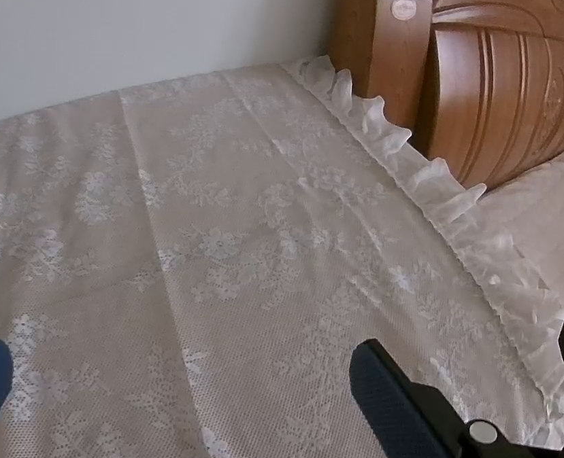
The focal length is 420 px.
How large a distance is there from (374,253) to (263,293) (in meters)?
0.120

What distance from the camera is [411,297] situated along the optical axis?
372 millimetres

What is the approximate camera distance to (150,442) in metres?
0.249

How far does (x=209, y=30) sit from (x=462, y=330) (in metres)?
0.478

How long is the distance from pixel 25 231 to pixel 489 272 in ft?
1.527

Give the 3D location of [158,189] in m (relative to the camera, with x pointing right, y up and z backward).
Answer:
(-0.122, 0.040, -0.406)

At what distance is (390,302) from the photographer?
36.4 centimetres

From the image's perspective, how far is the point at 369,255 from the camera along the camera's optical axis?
39.5cm

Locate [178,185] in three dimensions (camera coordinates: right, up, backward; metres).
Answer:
(-0.104, 0.045, -0.415)

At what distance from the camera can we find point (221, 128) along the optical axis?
1.609 feet

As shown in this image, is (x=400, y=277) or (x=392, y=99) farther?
(x=392, y=99)

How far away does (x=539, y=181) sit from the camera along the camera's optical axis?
1.138 m

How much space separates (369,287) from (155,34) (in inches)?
15.95

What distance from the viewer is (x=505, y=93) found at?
0.769m

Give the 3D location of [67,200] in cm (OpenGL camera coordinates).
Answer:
(-21.0, 3.0, -37.3)

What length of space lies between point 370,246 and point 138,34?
15.03 inches

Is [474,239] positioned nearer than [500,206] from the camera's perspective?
Yes

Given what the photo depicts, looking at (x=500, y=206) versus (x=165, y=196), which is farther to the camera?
(x=500, y=206)

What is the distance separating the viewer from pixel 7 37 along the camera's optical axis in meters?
0.380

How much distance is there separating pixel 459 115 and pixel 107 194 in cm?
61.7

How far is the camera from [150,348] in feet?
0.972

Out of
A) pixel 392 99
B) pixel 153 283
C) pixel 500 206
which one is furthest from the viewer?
pixel 500 206

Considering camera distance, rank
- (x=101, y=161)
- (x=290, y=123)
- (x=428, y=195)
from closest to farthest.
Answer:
(x=101, y=161)
(x=428, y=195)
(x=290, y=123)
